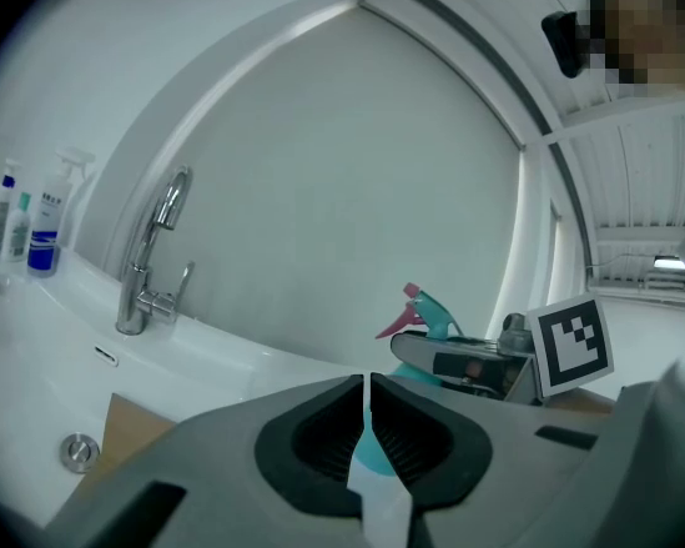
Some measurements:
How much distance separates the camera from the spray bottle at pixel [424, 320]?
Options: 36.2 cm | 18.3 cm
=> 18.3 cm
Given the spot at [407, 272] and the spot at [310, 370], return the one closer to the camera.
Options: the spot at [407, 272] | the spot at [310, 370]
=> the spot at [310, 370]
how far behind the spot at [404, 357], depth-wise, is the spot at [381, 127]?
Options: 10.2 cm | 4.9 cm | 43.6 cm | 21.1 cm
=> 43.6 cm
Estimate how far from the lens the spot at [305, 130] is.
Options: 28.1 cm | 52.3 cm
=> 52.3 cm
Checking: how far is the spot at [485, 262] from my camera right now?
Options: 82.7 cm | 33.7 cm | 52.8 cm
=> 82.7 cm
